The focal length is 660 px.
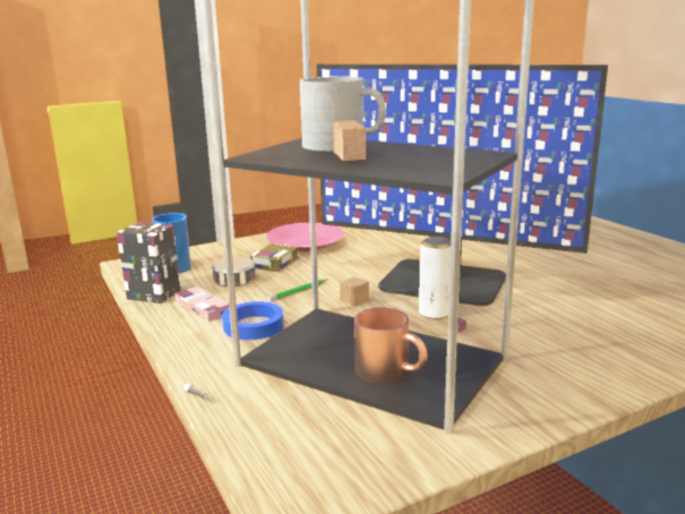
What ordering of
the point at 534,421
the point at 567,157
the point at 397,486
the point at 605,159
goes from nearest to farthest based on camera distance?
1. the point at 397,486
2. the point at 534,421
3. the point at 567,157
4. the point at 605,159

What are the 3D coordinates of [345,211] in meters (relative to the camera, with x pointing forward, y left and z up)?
(1.304, -0.007, 0.091)

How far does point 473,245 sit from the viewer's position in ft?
4.86

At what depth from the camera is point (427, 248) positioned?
3.551ft

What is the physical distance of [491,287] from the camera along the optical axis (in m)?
1.23

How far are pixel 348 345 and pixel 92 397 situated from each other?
165.9cm

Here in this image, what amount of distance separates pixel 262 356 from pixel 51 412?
5.265ft

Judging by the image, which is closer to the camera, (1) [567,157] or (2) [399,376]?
(2) [399,376]

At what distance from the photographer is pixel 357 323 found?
0.91 m

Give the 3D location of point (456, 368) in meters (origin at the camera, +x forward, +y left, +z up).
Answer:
(0.947, -0.165, -0.161)

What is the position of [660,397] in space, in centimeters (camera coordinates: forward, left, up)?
(88.1, -42.6, -18.9)

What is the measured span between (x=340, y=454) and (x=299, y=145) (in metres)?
0.45

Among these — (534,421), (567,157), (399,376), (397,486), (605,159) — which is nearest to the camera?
(397,486)

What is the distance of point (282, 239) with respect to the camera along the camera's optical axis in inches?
60.15

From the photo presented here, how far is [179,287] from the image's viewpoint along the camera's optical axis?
1.26 meters

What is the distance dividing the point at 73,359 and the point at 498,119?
212.3cm

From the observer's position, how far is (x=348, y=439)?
80.8cm

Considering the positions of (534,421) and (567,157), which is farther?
(567,157)

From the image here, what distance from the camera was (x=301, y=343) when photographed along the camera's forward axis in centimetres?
103.0

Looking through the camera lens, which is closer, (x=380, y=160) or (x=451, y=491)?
(x=451, y=491)

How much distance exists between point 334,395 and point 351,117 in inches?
15.28

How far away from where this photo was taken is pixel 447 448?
78.7cm

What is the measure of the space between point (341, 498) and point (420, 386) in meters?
0.24
